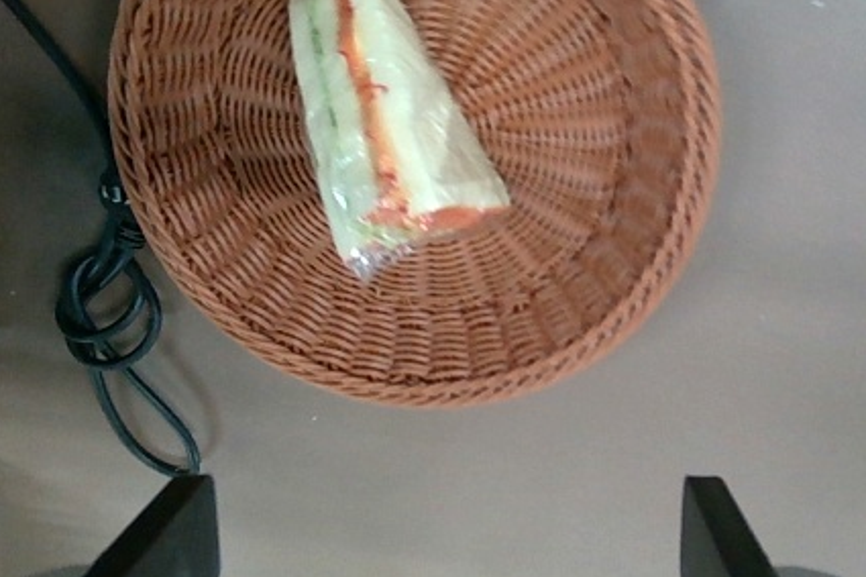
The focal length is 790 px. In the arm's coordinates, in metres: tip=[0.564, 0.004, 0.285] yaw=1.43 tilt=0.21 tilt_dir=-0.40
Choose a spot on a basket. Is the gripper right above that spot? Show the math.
Basket: pixel (557, 19)
Going straight down, the gripper lands at: (515, 147)
Offset right in the image ≈ 0.021 m
Offset up in the image ≈ 0.065 m
Image right, in the arm's axes = (cos(yaw), sin(yaw)) = (cos(1.43), sin(1.43)) = (0.140, 0.990)
Image up, in the arm's axes = (-sin(yaw), cos(yaw)) = (-0.990, 0.140)
Move = offset right × image right + offset up × image up = 0.021 × (0.140, 0.990) + 0.065 × (-0.990, 0.140) = (-0.061, 0.030) m
New position = tip + move = (0.564, 0.004) + (-0.061, 0.030) = (0.503, 0.034) m
Distance to move = √((-0.061)² + 0.030²) = 0.068 m
Lined up (within 0.02 m)? 0.068 ≥ 0.02, so no
